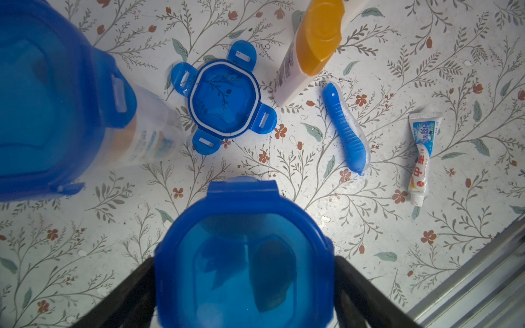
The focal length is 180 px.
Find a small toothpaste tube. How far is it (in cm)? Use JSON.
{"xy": [425, 121], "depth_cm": 21.8}
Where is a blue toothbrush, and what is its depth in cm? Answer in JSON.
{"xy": [352, 135], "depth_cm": 21.5}
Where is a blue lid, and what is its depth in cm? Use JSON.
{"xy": [59, 110], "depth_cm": 8.0}
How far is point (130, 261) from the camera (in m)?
0.232
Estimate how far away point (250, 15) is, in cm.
21.5
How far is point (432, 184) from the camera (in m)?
0.230
